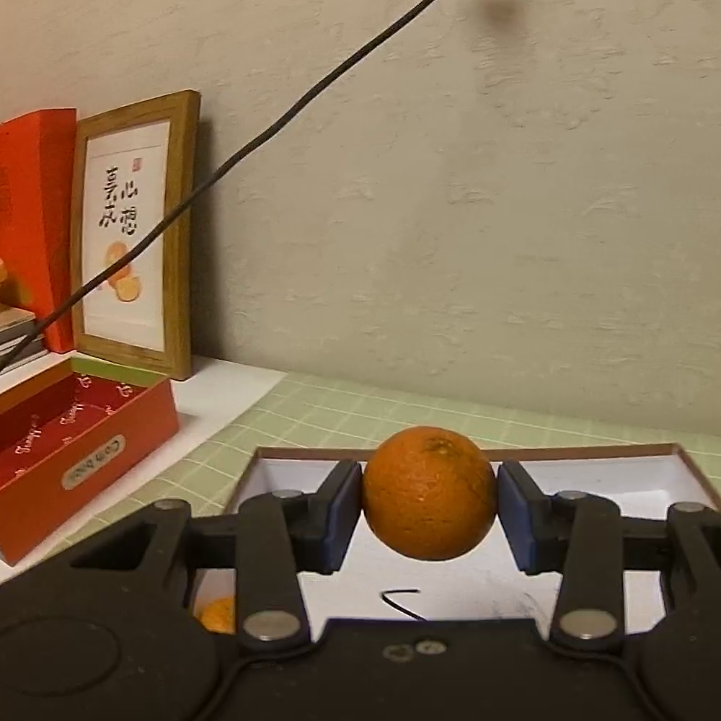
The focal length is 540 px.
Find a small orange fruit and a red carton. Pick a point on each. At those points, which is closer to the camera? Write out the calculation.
Small orange fruit: pixel (430, 487), depth ≈ 13.8 cm
Red carton: pixel (126, 413), depth ≈ 41.5 cm
Compare the depths: 13.8 < 41.5
Closer to the camera: small orange fruit
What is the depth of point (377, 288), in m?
0.579
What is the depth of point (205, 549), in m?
0.092
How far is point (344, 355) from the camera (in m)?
0.619
